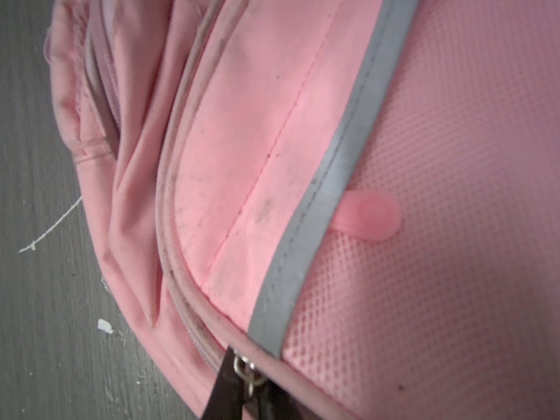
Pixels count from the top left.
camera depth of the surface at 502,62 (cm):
8.6
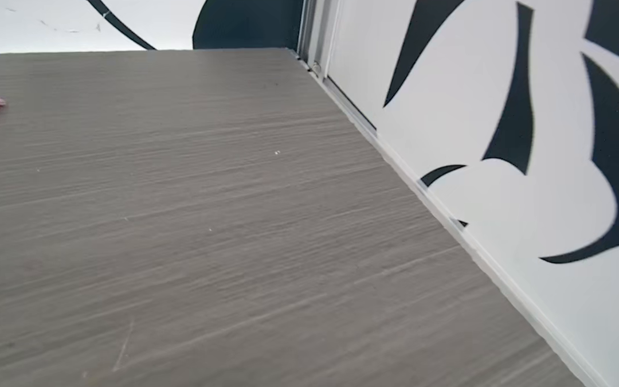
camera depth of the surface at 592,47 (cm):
26.9
